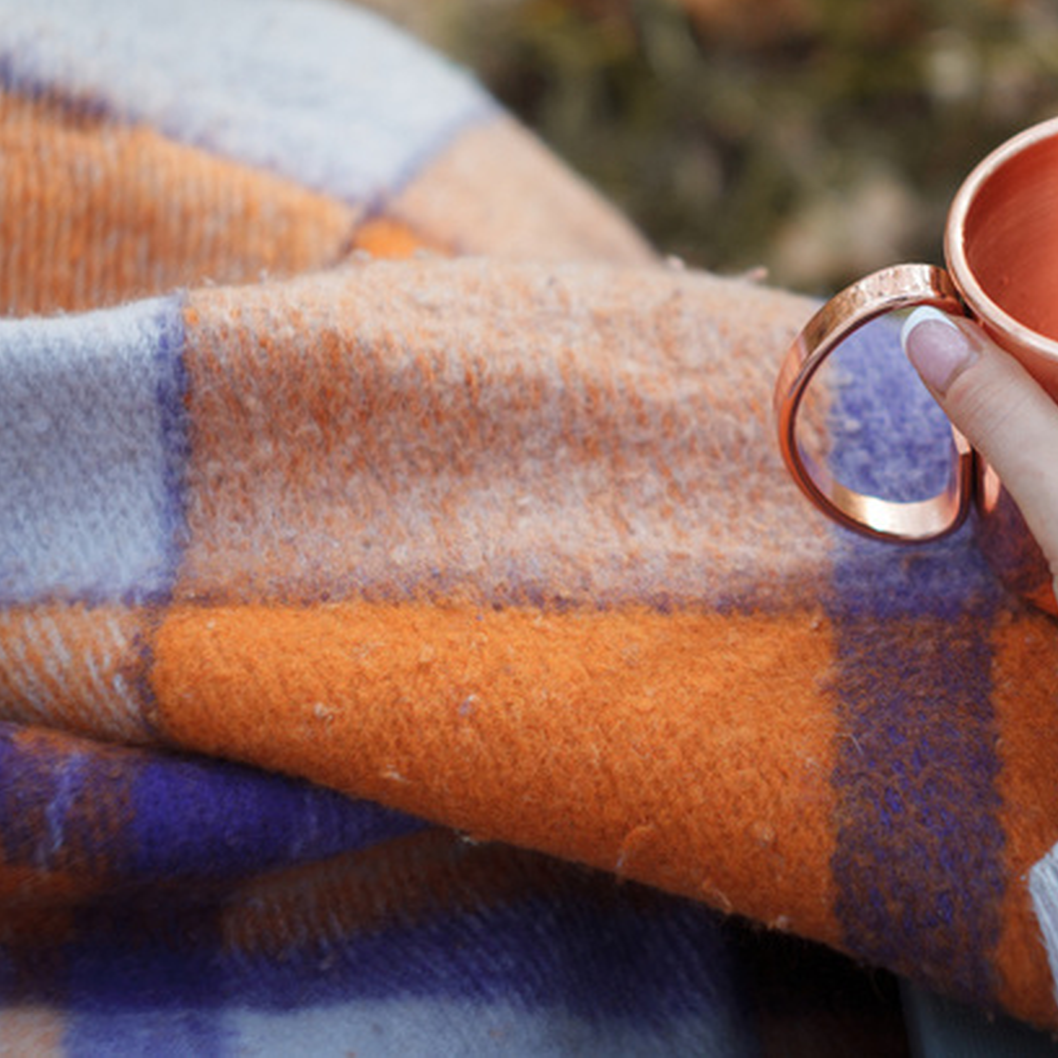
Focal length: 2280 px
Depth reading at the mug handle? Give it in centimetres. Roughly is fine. I'd say 44 centimeters.
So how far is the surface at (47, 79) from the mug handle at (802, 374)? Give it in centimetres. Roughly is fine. Roughly 24 centimeters in a straight line.
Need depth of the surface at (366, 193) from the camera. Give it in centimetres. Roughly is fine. That's 58 centimeters.
